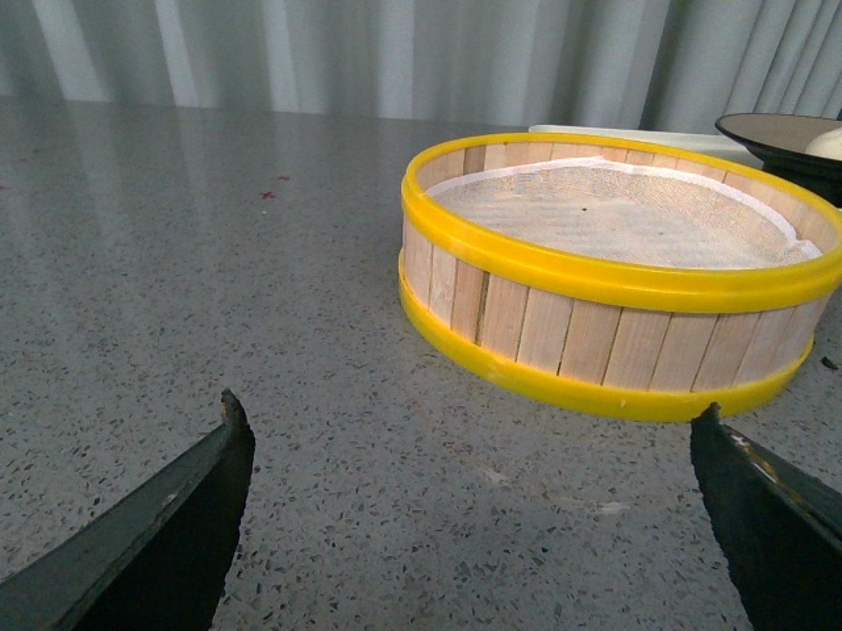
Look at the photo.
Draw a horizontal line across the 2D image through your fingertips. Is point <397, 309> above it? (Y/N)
Y

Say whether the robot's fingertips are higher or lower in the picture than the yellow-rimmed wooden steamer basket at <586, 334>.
lower

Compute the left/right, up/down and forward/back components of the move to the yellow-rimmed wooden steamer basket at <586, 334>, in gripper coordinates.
right by 5.5 cm, down by 3.5 cm, forward by 9.5 cm

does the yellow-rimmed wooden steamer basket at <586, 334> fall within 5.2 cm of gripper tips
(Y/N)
N

